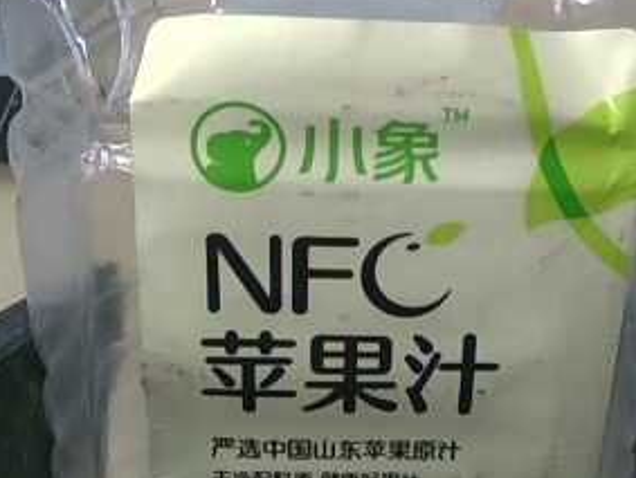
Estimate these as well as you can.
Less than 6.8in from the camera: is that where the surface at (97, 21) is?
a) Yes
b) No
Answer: a
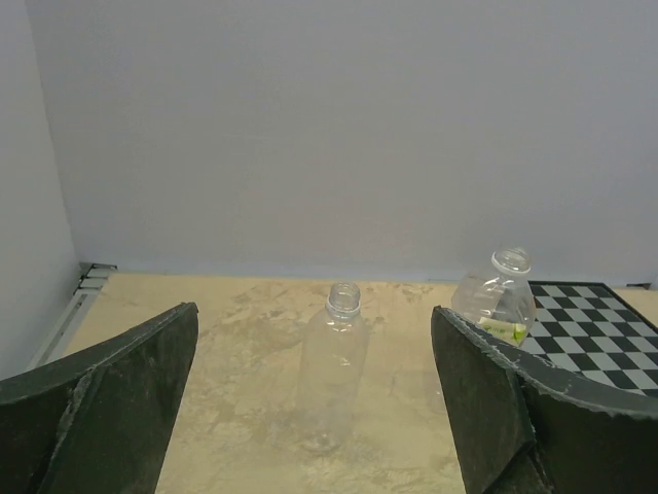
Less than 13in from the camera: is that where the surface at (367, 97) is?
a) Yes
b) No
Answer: b
